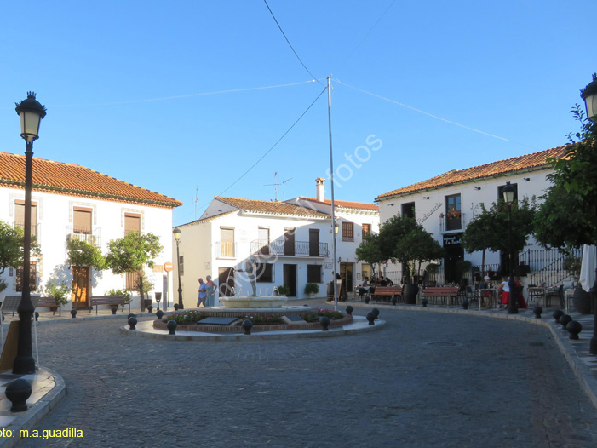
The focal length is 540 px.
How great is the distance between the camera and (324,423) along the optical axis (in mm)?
5042

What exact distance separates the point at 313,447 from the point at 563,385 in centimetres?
391

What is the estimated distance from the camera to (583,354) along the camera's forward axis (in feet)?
27.4

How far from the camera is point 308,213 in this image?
4012 centimetres

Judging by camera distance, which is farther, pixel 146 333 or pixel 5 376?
pixel 146 333

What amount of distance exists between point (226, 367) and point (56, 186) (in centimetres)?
2042

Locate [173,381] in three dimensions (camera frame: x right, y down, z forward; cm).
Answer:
(-169, 212, 731)

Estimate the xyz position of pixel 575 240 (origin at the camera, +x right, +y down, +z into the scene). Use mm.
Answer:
(5601, 337, 10932)

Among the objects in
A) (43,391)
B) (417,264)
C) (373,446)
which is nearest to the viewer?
(373,446)

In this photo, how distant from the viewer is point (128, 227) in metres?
28.7

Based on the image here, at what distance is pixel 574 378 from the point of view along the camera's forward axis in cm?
710

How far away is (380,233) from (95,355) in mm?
21011

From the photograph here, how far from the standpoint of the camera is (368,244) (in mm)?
29038

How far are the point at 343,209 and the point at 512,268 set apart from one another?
81.4ft

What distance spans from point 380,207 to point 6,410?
31.6 m

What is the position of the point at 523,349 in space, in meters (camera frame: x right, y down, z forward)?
(4.08, 2.28, 9.80)

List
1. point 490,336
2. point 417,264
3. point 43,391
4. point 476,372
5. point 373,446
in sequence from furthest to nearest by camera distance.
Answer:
point 417,264 > point 490,336 > point 476,372 > point 43,391 > point 373,446

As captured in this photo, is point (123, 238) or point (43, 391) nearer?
point (43, 391)

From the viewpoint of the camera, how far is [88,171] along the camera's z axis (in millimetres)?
30606

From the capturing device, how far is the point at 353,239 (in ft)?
136

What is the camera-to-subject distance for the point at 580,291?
56.1ft

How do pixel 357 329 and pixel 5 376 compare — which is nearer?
pixel 5 376

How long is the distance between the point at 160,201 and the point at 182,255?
9.44m
